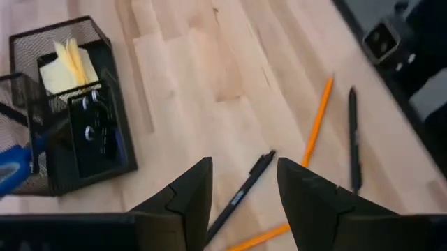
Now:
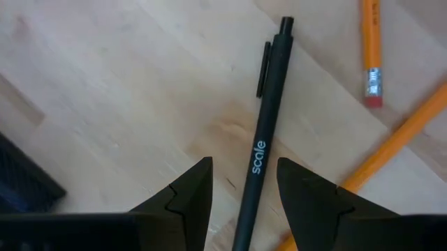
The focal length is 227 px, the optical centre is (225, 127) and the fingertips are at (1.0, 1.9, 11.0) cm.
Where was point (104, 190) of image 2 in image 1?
[158, 176]
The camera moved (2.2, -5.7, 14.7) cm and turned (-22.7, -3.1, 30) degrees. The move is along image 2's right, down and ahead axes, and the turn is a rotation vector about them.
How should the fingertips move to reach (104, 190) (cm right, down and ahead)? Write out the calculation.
Match in image 1: (158, 176)
Lens distortion: small
Without the rotation = (158, 176) rotated by (22.7, 3.1, -30) degrees = (182, 112)
Disparity in x = 182 − 104 = 78 px
Pixels from centre = 182 − 225 = -43 px
Depth = (focal length × move right − pixels from centre × move ahead) / disparity = (227 × 2.2 − (-43) × 14.7) / 78 = (499.4 − (-632.1)) / 78 = 1131.5 / 78 = 14.5 cm
Right of the camera = (x − centre x) × depth / focal length = (104 − 225) × 14.5 / 227 = -7.7 cm
Down from the camera = (y − centre y) × depth / focal length = (190 − 127) × 14.5 / 227 = 4.0 cm
From the fingertips = (right, down, depth) − fingertips = (-7.7, 4.0, 14.5) − (1.0, 1.9, 11.0) = (-8.7, 2.1, 3.5) cm
Between the fingers? no
